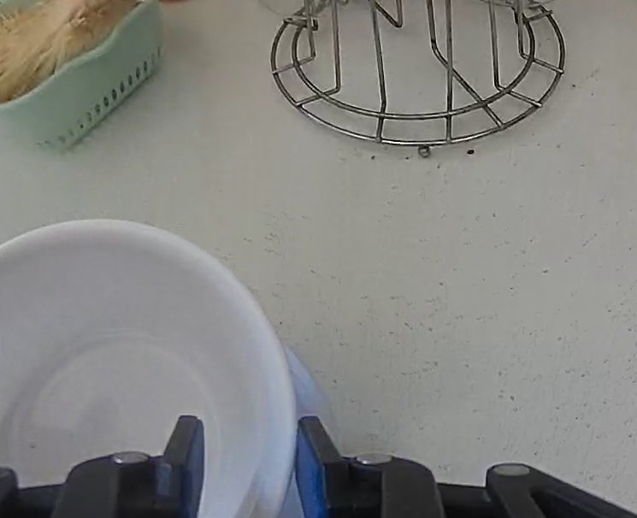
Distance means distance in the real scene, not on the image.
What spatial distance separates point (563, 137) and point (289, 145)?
0.468ft

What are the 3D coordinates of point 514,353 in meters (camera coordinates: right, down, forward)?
(0.080, 0.037, 0.245)

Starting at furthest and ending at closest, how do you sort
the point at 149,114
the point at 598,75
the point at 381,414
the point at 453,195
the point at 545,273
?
the point at 149,114, the point at 598,75, the point at 453,195, the point at 545,273, the point at 381,414

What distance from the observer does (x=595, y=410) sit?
0.740ft

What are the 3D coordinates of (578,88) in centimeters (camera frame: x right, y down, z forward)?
(14.4, -9.3, 31.8)

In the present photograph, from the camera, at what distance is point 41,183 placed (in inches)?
13.63

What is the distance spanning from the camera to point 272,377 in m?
0.138

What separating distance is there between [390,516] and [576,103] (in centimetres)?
29.1

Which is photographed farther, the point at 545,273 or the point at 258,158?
the point at 258,158

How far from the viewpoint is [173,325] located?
168 mm

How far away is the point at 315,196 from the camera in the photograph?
306 mm

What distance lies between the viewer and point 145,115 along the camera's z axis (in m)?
0.362

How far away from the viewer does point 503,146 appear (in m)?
0.304

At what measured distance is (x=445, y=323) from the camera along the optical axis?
0.257 meters

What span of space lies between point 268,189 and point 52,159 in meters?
0.145

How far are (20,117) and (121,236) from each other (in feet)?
0.664

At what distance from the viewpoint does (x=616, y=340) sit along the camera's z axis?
0.785ft

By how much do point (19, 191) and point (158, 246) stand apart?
238mm

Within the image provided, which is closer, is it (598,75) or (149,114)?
(598,75)

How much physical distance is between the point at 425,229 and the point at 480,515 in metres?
0.204

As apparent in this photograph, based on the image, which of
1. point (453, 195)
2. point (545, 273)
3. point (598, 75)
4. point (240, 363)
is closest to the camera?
point (240, 363)

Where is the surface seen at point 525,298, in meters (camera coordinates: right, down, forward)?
(0.088, 0.016, 0.257)

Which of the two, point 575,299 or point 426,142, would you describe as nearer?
point 575,299
